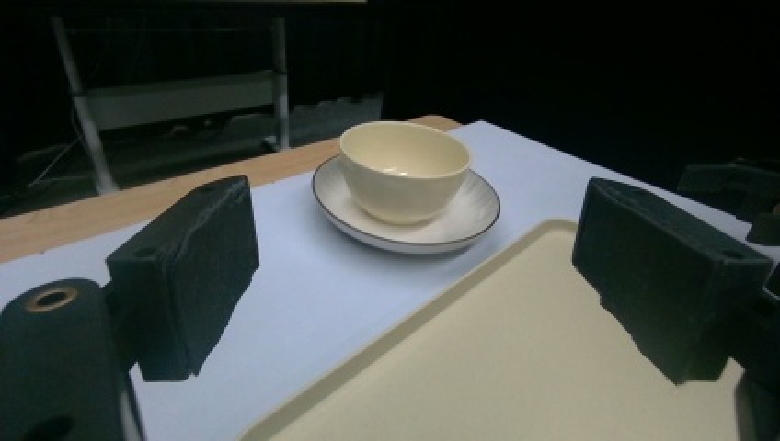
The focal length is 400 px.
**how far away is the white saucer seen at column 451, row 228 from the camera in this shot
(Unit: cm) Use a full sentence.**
The depth of the white saucer seen at column 451, row 228 is 38.2 centimetres.

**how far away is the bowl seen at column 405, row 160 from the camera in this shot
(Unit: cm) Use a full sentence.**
The depth of the bowl seen at column 405, row 160 is 42.3 centimetres.

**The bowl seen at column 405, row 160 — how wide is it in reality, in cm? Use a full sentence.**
The real-world width of the bowl seen at column 405, row 160 is close to 10.5 centimetres.

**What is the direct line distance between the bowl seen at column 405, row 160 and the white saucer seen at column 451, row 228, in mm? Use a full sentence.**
The segment joining the bowl seen at column 405, row 160 and the white saucer seen at column 451, row 228 has a length of 92 millimetres.

